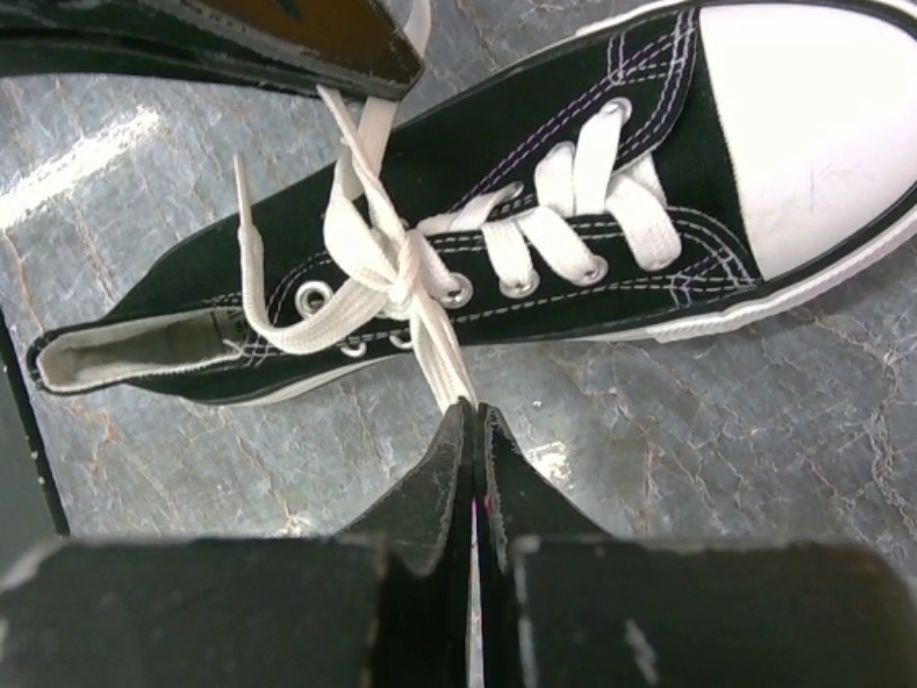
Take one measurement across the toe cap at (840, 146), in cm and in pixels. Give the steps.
Physical span: about 5.3 cm
Opposite edges: (807, 6), (860, 227)
Span in pixels = sqrt((860 - 807)^2 + (227 - 6)^2) = 227 px
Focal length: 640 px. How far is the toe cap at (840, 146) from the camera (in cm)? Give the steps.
Distance from the camera = focal length * physical span / span in pixels = 640 * 5.3 / 227 = 14.9 cm
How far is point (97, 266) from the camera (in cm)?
26.9
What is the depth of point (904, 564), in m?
0.182
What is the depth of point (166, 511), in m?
0.266
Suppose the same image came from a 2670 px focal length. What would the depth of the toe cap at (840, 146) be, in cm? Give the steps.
Distance from the camera = focal length * physical span / span in pixels = 2670 * 5.3 / 227 = 62.3 cm
